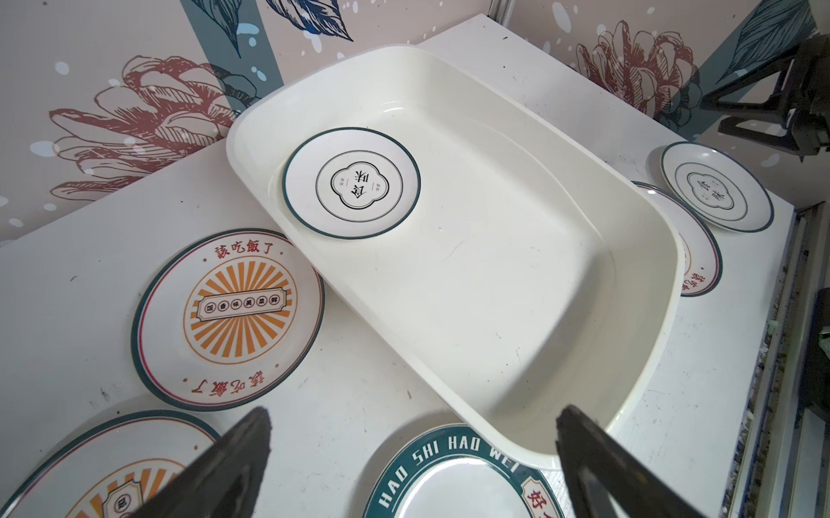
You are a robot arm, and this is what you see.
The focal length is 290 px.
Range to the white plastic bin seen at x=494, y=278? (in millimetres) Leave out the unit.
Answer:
365
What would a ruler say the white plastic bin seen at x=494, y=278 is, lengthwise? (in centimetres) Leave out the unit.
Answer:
46.8
